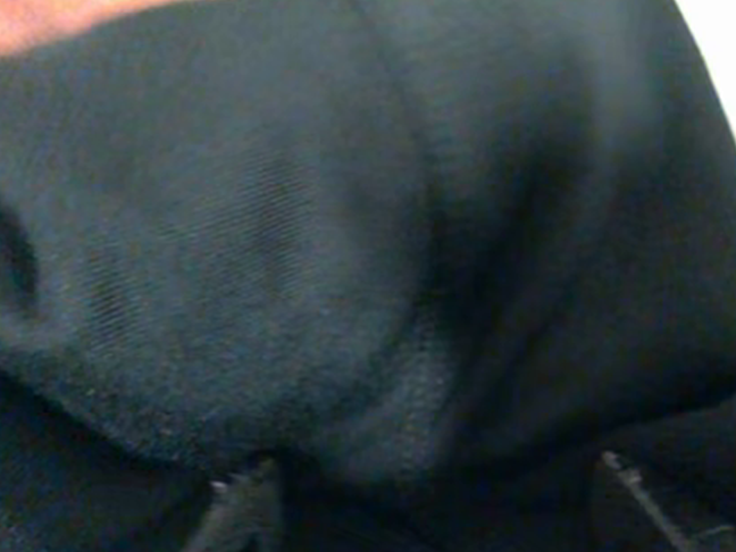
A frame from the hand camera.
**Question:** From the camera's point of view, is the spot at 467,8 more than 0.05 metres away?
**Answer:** Yes.

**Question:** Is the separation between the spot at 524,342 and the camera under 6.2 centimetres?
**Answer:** No.

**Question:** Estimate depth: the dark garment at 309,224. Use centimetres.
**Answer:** Approximately 8.9 centimetres.

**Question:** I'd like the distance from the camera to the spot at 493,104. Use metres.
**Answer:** The camera is 0.091 metres from the spot at 493,104.

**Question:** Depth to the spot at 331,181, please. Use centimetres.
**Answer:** Looks like 9.0 centimetres.

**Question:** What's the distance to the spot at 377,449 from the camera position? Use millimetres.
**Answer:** About 91 millimetres from the camera.

